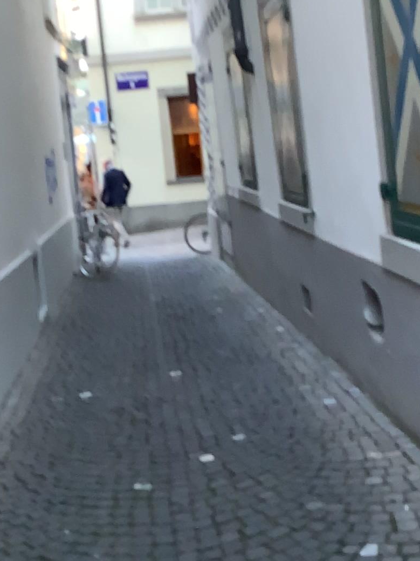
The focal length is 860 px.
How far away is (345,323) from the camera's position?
4950 mm

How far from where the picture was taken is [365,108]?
3.97 metres

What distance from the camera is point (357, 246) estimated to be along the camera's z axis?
14.1 feet

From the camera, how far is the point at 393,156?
3.74 meters

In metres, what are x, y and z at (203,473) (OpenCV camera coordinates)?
(-0.03, 0.84, 3.87)

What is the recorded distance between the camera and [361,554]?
2.93 meters

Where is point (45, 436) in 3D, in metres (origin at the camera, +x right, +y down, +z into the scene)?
(-0.84, 0.80, 4.55)

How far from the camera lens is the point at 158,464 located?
402 cm

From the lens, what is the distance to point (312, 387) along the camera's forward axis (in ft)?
16.1

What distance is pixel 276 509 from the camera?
3391 mm

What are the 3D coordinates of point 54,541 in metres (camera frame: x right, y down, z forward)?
(-0.57, 0.96, 3.31)

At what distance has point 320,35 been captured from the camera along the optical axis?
4.65 m
